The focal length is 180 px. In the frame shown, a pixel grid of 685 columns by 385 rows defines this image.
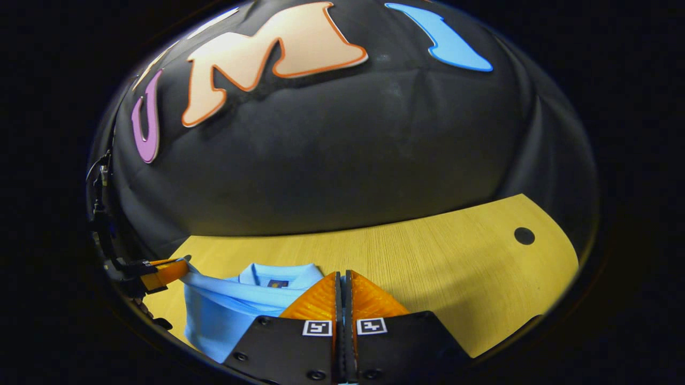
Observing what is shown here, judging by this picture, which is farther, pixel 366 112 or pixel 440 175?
pixel 440 175

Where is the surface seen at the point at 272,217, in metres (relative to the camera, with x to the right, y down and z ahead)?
(-0.150, 0.050, 0.338)

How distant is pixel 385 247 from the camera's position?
0.28 meters

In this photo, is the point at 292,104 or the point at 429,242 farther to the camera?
the point at 429,242

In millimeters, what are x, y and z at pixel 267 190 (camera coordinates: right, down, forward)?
(-143, -13, 300)

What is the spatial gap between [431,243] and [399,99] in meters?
0.27

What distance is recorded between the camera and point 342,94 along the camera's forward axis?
21.2 centimetres

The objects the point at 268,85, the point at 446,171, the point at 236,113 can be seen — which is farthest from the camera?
the point at 446,171

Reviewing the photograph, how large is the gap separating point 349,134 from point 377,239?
21.3 centimetres

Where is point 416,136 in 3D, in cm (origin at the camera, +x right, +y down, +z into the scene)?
(11.7, -10.9, 24.0)

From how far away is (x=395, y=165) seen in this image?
0.878 feet

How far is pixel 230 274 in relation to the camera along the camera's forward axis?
0.27 m

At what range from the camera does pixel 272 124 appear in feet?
0.77

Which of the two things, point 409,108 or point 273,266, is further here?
point 273,266

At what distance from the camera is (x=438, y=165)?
26.3cm

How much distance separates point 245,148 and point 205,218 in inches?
10.88

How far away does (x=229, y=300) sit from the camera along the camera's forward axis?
17.1 cm

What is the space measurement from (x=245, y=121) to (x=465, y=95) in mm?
388

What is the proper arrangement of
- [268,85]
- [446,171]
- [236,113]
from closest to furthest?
[268,85] < [236,113] < [446,171]

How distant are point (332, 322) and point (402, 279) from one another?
0.606ft

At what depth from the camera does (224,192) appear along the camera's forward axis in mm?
306

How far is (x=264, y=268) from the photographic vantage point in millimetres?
277

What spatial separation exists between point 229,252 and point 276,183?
25.2 centimetres
